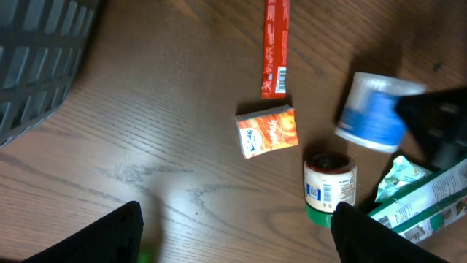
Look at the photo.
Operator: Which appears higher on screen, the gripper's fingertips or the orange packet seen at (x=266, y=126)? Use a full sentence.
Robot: In the picture, the orange packet seen at (x=266, y=126) appears higher than the gripper's fingertips.
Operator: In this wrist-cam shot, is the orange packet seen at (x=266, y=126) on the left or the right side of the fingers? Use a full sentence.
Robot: To center on the orange packet seen at (x=266, y=126), the arm must translate right.
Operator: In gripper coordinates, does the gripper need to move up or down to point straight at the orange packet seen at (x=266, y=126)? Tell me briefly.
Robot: It's down.
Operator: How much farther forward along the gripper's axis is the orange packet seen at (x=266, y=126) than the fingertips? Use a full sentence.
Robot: The fingertips would draw even with the orange packet seen at (x=266, y=126) after a forward move of 19.5 cm.
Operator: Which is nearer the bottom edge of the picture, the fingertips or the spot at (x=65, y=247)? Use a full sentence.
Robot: The spot at (x=65, y=247) is closer to the bottom edge than the fingertips.
